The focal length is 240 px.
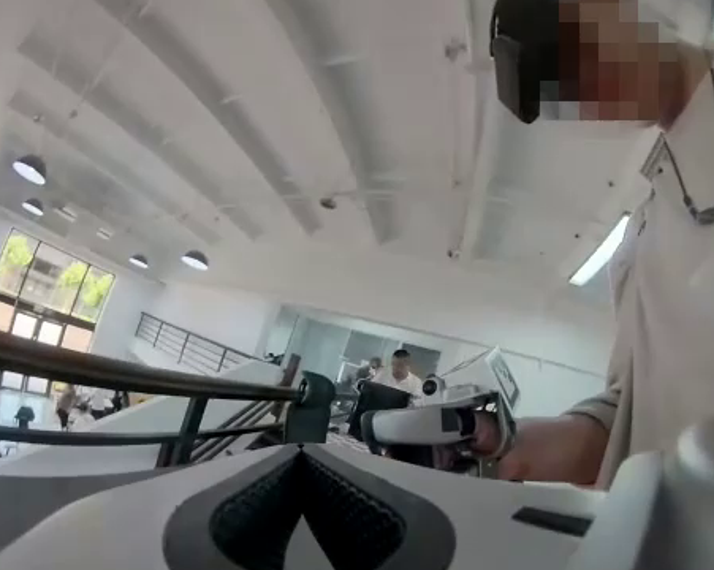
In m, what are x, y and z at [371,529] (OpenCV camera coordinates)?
(0.009, 0.076, 0.053)

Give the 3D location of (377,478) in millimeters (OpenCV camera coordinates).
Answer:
(10, 66, 67)

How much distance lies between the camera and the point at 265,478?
0.217 ft

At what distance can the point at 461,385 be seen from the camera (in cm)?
23.7

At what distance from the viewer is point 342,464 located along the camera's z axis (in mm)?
79

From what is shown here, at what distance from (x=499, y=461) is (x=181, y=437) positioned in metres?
0.85

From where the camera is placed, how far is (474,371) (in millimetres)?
242

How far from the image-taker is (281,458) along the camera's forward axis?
0.08 meters

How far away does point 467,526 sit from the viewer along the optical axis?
0.140 ft

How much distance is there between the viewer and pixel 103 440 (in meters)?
0.30

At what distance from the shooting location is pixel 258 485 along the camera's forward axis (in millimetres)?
62

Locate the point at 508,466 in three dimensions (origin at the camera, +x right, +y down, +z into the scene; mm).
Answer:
(173, 180, 198)

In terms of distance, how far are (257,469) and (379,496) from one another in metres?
0.05

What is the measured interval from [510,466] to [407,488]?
0.24 meters

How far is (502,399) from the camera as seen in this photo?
21.6cm
